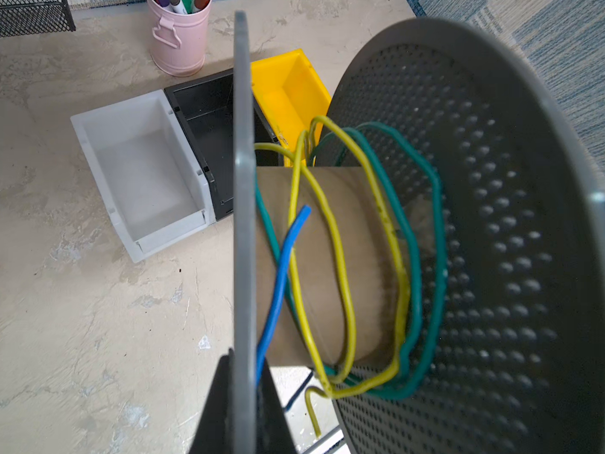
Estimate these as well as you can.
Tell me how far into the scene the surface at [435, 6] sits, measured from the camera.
0.774 m

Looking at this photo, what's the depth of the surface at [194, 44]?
0.405 m

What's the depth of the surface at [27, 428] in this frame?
0.284 m

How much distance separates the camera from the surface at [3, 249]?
0.301 m

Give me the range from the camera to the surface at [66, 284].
0.325 m

